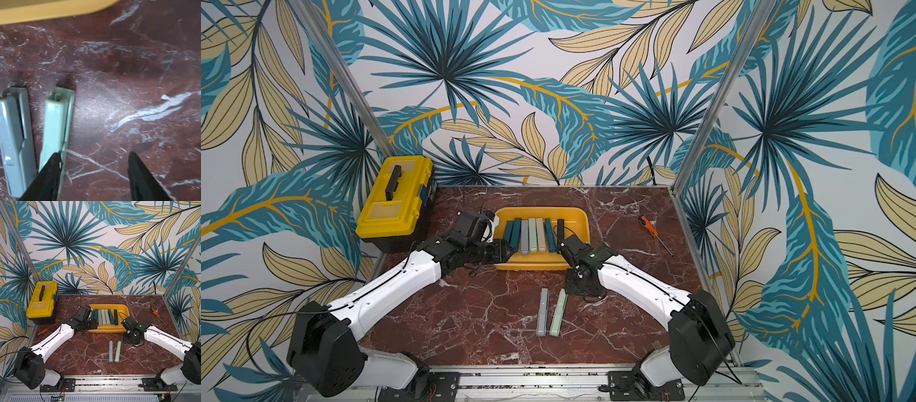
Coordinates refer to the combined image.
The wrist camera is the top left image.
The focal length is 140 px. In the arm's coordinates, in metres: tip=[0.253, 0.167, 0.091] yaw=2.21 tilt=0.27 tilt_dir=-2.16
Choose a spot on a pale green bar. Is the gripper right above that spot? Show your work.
Pale green bar: at (55, 122)
Where the gripper would land: (100, 109)
Gap right in the image ≈ -0.045 m
Gap up in the image ≈ 0.000 m
Image right, in the arm's axes = (cos(yaw), sin(yaw)) = (cos(2.21), sin(2.21)) = (-0.597, 0.803)
Image up, in the arm's axes = (-sin(yaw), cos(yaw)) = (-0.803, -0.597)
Move = gap right × image right + gap up × image up = -0.045 × (-0.597, 0.803) + 0.000 × (-0.803, -0.597) = (0.027, -0.036) m
Goal = tip + move = (0.253, 0.167) + (0.027, -0.036) = (0.280, 0.131) m
Length of the move = √(0.027² + (-0.036)²) = 0.045 m
Lined up (within 0.02 m)? 0.045 ≥ 0.02, so no
